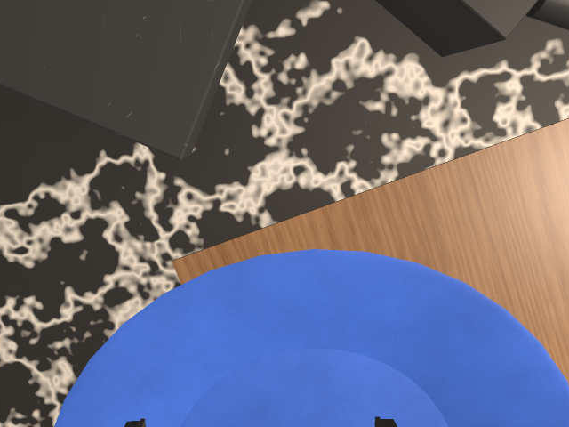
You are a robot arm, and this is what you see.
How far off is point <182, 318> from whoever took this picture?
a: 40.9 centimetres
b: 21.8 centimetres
b
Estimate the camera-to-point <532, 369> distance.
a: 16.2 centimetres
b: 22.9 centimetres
b
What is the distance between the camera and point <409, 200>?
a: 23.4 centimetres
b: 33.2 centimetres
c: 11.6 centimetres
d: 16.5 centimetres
a
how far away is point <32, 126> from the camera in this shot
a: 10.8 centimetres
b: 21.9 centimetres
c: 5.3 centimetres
b
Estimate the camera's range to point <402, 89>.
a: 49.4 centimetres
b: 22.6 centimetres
b
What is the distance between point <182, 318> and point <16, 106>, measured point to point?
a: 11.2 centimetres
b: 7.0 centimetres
a
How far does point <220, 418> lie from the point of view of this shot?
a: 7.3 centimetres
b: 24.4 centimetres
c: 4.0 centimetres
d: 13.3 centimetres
b
